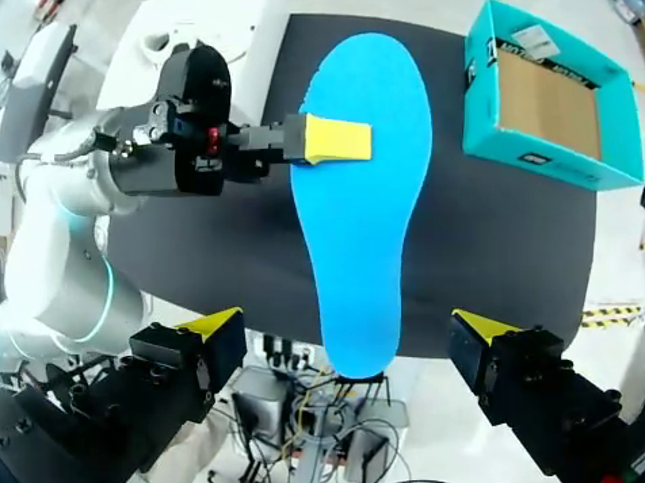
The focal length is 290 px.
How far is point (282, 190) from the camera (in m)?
0.531
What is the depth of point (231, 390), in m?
0.950
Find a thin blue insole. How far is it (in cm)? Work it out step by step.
Position in the image: (354, 206)
Endpoints: (293, 194), (410, 213)
Span in pixels = sqrt((410 - 293)**2 + (213 - 194)**2) = 119 px
Real span ~ 7.4 cm
Distance from the camera = focal length * real span / span in pixels = 290 * 7.4 / 119 = 18.0 cm
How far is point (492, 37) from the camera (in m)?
0.368
